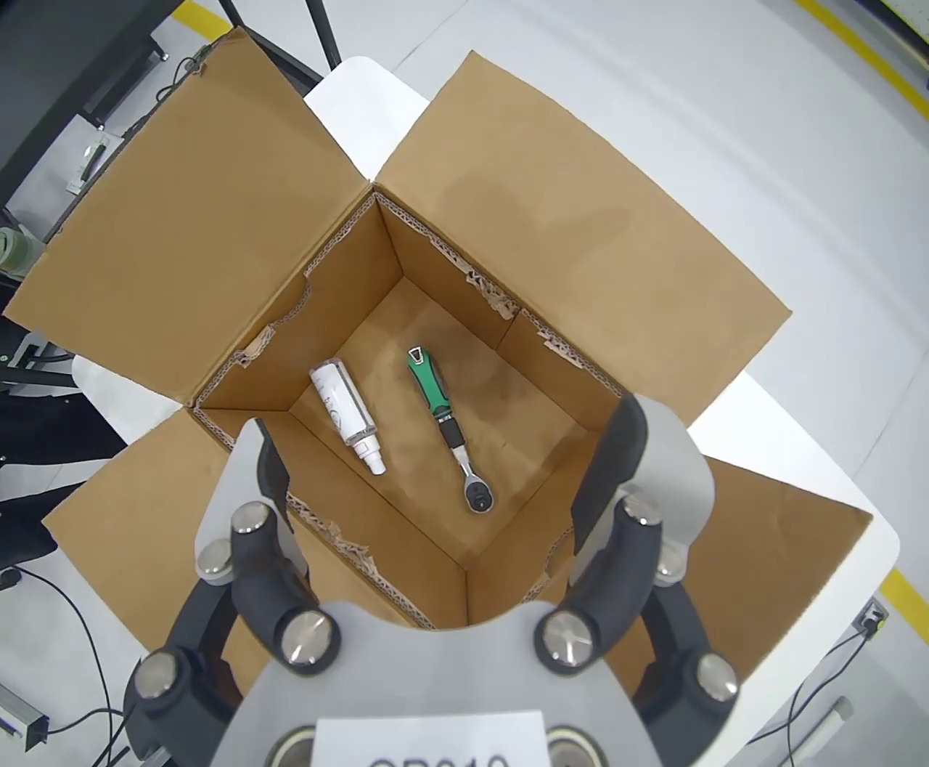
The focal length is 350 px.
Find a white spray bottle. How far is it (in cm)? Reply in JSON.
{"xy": [344, 417], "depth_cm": 38.0}
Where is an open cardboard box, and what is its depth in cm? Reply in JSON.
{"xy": [581, 239], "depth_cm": 25.2}
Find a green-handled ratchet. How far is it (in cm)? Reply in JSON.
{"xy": [445, 428], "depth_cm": 39.8}
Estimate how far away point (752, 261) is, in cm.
106.7
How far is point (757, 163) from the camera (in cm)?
108.9
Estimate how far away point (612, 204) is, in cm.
24.6
